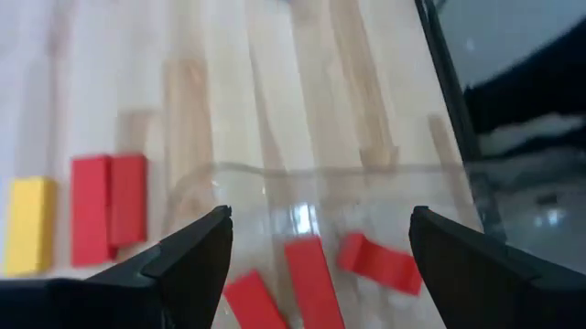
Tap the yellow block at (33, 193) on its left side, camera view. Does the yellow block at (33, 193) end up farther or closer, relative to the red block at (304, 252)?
Closer.

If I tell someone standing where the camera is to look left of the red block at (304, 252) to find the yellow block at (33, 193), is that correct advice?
Yes.

